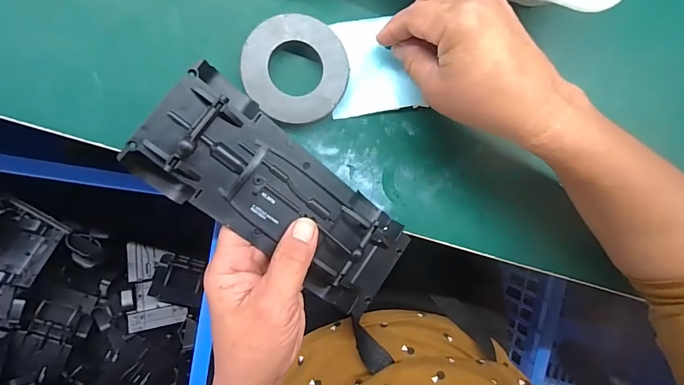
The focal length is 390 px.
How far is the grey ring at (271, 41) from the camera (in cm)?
28.6
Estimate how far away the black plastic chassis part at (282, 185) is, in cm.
25.6
